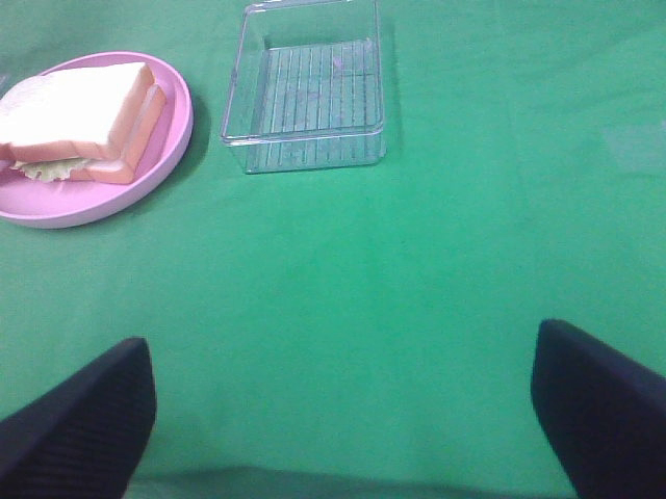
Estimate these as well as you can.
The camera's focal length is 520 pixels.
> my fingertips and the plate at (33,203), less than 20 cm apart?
No
